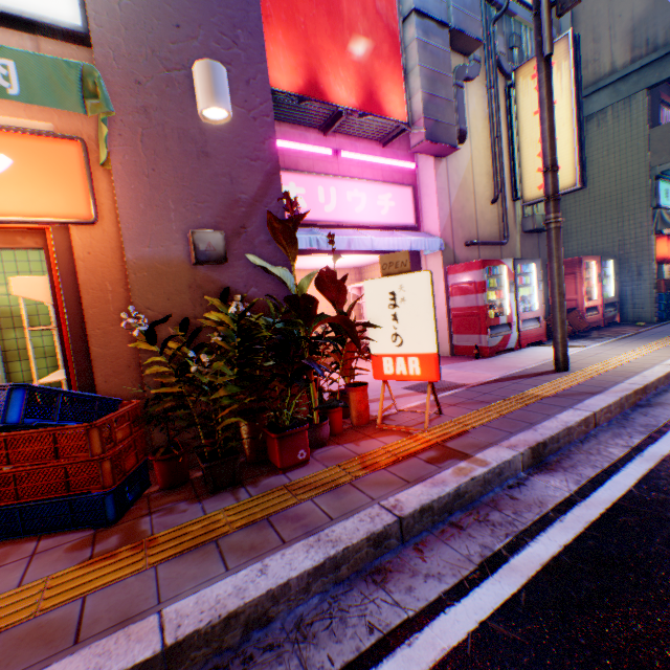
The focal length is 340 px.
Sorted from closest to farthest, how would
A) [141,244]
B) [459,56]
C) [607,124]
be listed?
[141,244], [459,56], [607,124]

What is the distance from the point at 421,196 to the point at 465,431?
628 centimetres

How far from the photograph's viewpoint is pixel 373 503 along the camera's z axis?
237 centimetres

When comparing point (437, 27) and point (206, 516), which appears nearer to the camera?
point (206, 516)

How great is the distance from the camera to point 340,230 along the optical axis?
6719 millimetres

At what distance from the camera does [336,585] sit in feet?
6.30

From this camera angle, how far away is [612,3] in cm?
966

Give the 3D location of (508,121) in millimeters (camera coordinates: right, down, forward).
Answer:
(4586, -5639, 8867)

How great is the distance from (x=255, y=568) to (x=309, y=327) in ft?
6.59

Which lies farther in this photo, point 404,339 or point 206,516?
point 404,339

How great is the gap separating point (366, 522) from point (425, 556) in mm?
400

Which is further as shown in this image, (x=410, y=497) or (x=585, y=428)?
(x=585, y=428)

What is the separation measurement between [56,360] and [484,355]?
310 inches

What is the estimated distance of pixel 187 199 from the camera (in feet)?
10.7

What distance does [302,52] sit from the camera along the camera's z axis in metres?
5.59

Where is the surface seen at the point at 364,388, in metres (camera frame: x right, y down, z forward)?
(0.35, 0.63, 3.92)

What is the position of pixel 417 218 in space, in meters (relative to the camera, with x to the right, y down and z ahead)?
(1.97, -2.80, 8.03)

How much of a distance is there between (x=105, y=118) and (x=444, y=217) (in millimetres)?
6897

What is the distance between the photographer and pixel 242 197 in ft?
11.6

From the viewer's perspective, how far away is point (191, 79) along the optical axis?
3.26 m

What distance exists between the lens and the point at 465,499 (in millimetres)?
2508

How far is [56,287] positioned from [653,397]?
6.93 m

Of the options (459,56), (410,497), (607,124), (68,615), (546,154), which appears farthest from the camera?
(607,124)
